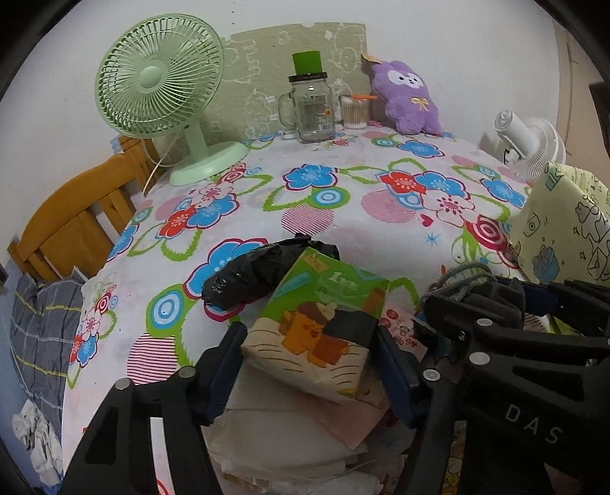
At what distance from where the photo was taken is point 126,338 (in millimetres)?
159

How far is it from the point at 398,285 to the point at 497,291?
0.247ft

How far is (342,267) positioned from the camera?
0.416ft

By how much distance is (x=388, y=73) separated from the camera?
366mm

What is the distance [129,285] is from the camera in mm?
205

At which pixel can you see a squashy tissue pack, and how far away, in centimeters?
[320, 331], 9.8 centimeters

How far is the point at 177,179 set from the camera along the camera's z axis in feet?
1.219

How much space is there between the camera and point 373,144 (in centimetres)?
36.6

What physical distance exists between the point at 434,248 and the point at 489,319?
0.118 metres

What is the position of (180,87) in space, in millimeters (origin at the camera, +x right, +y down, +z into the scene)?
(-178, -251, 220)

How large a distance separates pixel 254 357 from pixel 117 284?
0.235m

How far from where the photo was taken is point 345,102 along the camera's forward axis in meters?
0.413

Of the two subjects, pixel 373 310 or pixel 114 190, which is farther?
pixel 114 190

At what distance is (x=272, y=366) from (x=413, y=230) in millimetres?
176

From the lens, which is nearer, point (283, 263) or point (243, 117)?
point (283, 263)

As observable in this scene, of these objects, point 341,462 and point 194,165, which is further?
point 194,165

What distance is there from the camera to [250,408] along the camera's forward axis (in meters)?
0.088

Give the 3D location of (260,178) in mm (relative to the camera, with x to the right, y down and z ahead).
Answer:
(-67, -127, 318)
